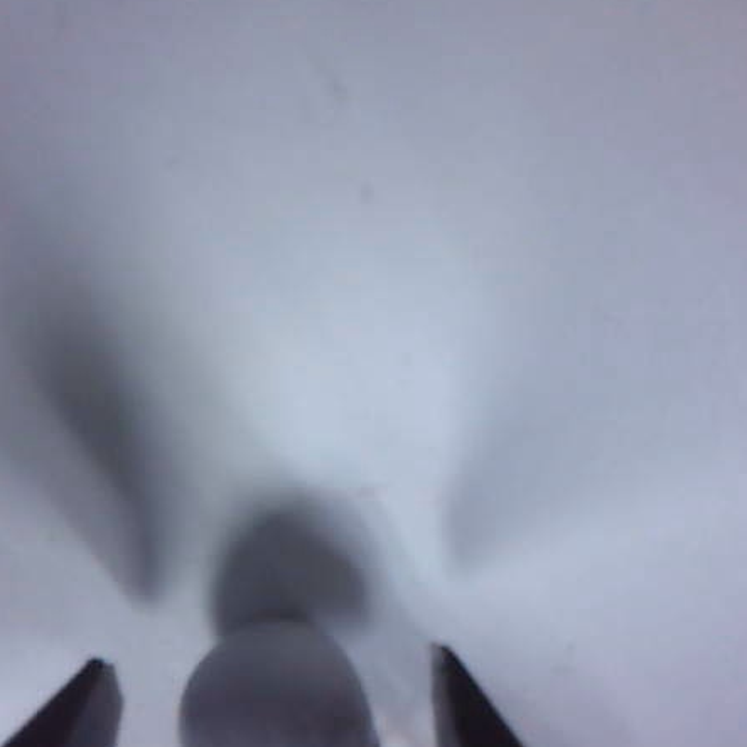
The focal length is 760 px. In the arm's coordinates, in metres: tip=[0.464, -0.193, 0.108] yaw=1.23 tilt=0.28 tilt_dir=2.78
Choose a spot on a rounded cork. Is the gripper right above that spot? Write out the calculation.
Rounded cork: pixel (274, 707)
Spot straight below the gripper: (275, 658)
Error right in the image ~ 0.000 m
Error up in the image ~ -0.004 m
Image right, in the arm's axes = (cos(yaw), sin(yaw)) = (cos(1.23), sin(1.23)) = (0.334, 0.942)
Image up, in the arm's axes = (-sin(yaw), cos(yaw)) = (-0.942, 0.334)
Move = error right * image right + error up * image up = 0.000 * (0.334, 0.942) + (-0.004) * (-0.942, 0.334) = (0.004, -0.001) m
Goal = tip + move = (0.464, -0.193) + (0.004, -0.001) = (0.468, -0.194) m
Distance to move = sqrt(0.004**2 + (-0.001)**2) = 0.004 m
Lined up (within 0.02 m)? 0.004 < 0.02, so yes
